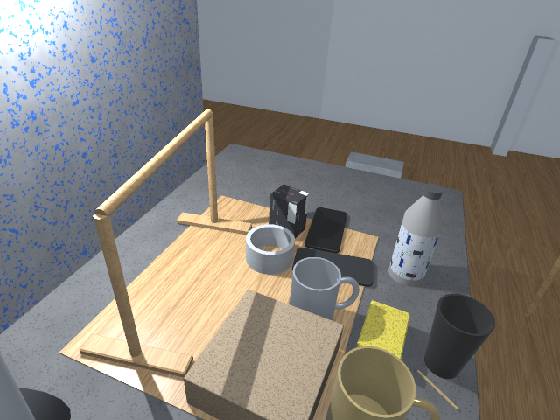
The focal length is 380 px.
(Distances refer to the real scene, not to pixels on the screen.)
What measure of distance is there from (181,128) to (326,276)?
2.236 ft

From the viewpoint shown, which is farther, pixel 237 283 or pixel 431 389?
pixel 237 283

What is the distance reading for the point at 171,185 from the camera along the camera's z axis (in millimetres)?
1101

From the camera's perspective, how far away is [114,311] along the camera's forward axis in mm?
612

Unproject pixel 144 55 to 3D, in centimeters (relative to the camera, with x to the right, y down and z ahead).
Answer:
(-31.1, -35.4, 86.5)

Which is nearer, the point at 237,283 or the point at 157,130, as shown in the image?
the point at 237,283

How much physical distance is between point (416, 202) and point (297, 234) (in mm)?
259

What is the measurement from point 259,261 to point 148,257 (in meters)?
0.219

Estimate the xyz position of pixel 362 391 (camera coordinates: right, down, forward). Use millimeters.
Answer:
(111, 245, 510)

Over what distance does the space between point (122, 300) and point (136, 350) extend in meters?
0.102

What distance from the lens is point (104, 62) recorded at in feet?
2.488

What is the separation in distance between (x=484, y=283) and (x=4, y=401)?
7.156 ft

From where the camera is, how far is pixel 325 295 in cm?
54.8

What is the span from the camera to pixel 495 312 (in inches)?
72.22

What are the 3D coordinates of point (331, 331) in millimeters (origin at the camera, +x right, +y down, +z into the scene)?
(72, 171, 533)

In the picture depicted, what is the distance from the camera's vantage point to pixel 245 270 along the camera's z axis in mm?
708

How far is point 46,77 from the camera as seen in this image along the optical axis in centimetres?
64.6

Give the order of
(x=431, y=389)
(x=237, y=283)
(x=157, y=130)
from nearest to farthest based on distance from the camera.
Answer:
(x=431, y=389) → (x=237, y=283) → (x=157, y=130)

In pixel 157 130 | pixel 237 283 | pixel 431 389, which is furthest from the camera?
pixel 157 130

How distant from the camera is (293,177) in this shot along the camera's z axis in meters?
1.023

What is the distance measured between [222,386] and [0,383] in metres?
0.272

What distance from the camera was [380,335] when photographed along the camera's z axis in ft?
1.844
